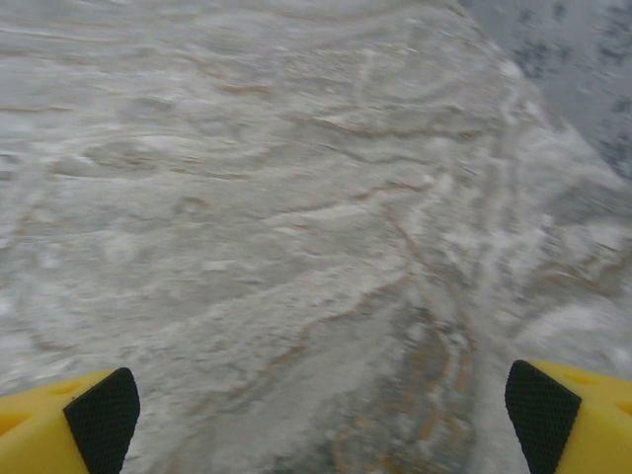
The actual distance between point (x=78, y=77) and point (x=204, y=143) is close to 4 inches.
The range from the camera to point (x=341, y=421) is 6 inches.
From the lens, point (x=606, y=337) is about 7 inches away.
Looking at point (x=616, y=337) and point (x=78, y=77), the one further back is point (x=78, y=77).
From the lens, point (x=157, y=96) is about 9 inches away.
